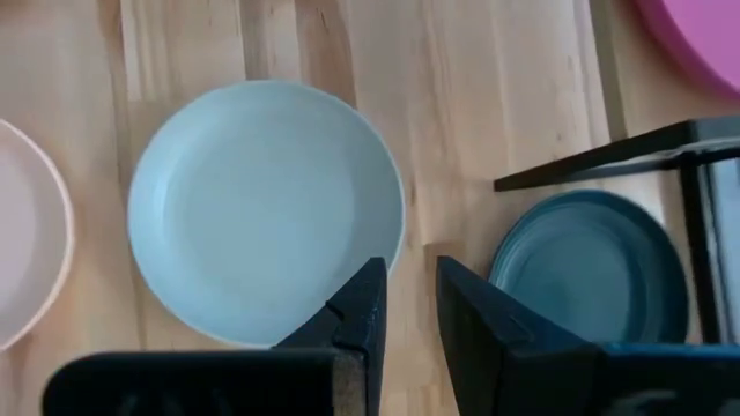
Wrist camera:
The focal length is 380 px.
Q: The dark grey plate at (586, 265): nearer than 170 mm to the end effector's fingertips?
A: no
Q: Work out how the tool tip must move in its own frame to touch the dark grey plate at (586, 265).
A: right by 183 mm, down by 114 mm, forward by 209 mm
